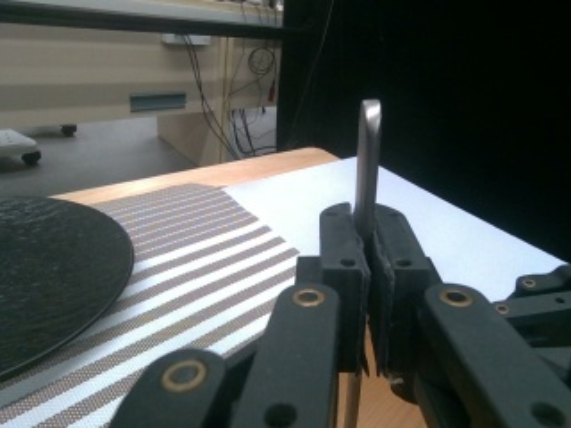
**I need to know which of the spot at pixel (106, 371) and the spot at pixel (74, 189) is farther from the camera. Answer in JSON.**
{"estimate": "spot at pixel (74, 189)"}

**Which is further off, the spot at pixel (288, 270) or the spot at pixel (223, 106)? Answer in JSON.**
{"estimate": "spot at pixel (223, 106)"}

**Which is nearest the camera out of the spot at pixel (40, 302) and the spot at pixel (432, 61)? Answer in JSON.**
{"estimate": "spot at pixel (40, 302)"}

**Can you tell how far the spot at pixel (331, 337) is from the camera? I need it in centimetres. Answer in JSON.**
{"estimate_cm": 6.0}

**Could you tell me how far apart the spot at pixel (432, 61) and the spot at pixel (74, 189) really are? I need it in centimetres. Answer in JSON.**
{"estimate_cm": 140.5}

